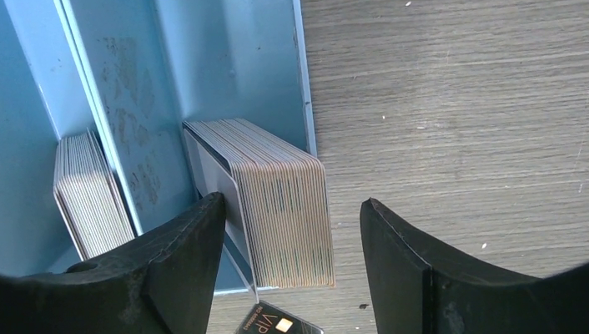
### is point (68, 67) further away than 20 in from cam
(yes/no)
no

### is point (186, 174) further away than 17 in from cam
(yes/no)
no

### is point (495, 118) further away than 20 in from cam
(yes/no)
no

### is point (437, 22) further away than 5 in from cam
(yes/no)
yes

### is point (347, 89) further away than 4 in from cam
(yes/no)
yes

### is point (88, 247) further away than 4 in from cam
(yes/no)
yes

